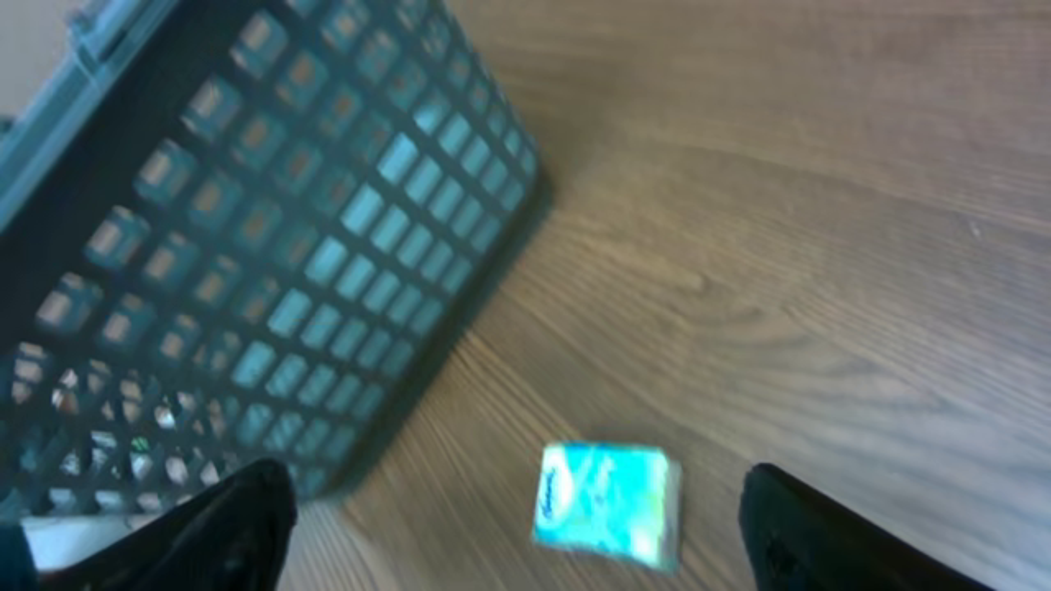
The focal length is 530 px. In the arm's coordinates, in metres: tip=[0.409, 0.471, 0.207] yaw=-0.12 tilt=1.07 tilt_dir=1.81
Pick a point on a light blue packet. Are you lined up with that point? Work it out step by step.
Light blue packet: pixel (608, 494)
Where the gripper would land if lowered straight down: (765, 565)
Offset right in the picture ≈ -0.064 m
Offset up in the picture ≈ 0.033 m
Picture right, in the arm's axes = (cos(yaw), sin(yaw)) = (cos(-0.12), sin(-0.12)) = (0.993, -0.120)
Picture up, in the arm's axes = (-sin(yaw), cos(yaw)) = (0.120, 0.993)
Move = offset right · picture right + offset up · picture up = -0.064 · (0.993, -0.120) + 0.033 · (0.120, 0.993) = (-0.060, 0.040) m
New position = tip + move = (0.409, 0.471) + (-0.060, 0.040) = (0.349, 0.511) m
Length of the move = √((-0.060)² + 0.040²) = 0.072 m
Lined up (within 0.02 m)? 0.072 ≥ 0.02, so no
